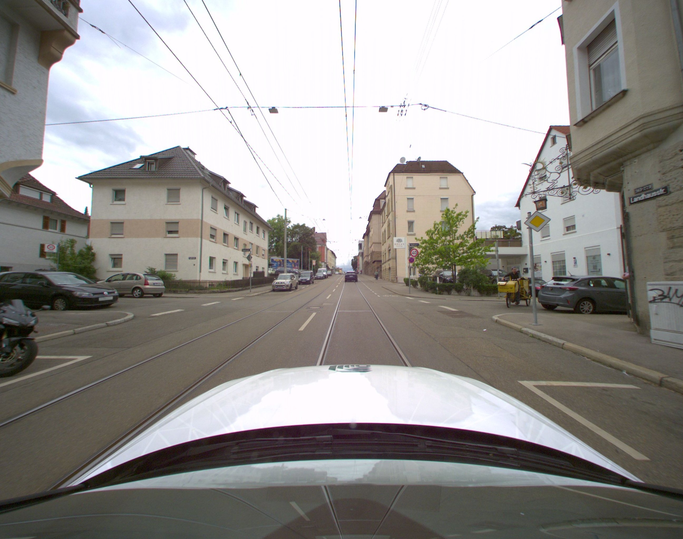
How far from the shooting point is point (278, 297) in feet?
55.8

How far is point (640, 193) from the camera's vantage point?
5.28 meters

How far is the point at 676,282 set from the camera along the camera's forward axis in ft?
14.4

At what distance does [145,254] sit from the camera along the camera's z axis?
21.9m

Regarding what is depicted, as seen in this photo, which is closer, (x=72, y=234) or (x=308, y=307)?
(x=308, y=307)

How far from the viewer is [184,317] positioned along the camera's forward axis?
8.67 m

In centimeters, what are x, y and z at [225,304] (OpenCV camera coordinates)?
(-591, 177, 1246)

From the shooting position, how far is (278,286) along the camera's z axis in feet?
72.5

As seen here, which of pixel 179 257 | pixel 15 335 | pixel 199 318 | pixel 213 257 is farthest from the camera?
pixel 213 257

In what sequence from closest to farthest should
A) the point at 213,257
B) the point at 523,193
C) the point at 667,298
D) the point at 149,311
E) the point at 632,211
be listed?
the point at 667,298
the point at 632,211
the point at 523,193
the point at 149,311
the point at 213,257

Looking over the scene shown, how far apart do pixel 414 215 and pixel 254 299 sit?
26.3 m

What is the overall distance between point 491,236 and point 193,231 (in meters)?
31.9

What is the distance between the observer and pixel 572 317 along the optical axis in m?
7.68

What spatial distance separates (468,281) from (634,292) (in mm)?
12474

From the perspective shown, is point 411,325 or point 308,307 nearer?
point 411,325

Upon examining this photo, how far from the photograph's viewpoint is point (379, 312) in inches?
374

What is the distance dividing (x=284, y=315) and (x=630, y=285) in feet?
29.6

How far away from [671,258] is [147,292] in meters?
20.4

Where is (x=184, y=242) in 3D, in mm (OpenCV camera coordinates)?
(-13932, -2175, 21963)

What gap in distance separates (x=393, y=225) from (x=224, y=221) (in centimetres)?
2097

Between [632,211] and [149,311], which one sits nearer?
[632,211]

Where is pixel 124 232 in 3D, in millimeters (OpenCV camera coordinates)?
(-19149, -3044, 22066)

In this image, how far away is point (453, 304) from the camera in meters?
11.8
